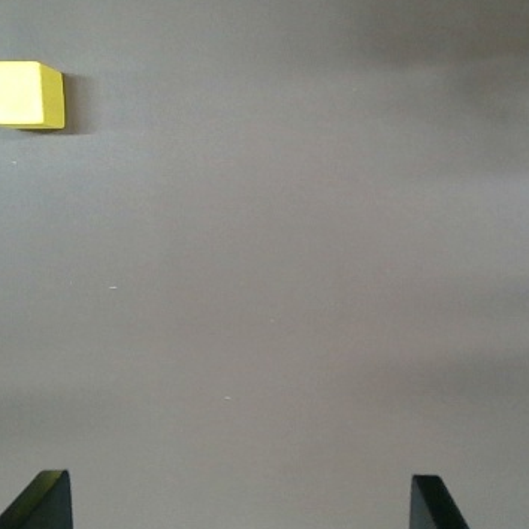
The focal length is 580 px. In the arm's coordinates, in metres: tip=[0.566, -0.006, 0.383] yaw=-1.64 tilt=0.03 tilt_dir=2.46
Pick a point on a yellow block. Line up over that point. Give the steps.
Yellow block: pixel (23, 93)
Spot straight below the gripper: (275, 286)
Error right in the picture ≈ -0.201 m
Error up in the picture ≈ 0.169 m
Picture right, in the arm's axes = (cos(yaw), sin(yaw)) = (cos(-1.64), sin(-1.64)) = (-0.069, -0.998)
Picture up, in the arm's axes = (-sin(yaw), cos(yaw)) = (0.998, -0.069)
Move = error right × picture right + error up × picture up = -0.201 × (-0.069, -0.998) + 0.169 × (0.998, -0.069) = (0.183, 0.189) m
New position = tip + move = (0.566, -0.006) + (0.183, 0.189) = (0.749, 0.183) m
Distance to move = √(0.183² + 0.189²) = 0.263 m
Already lined up (within 0.02 m)? 0.263 ≥ 0.02, so no
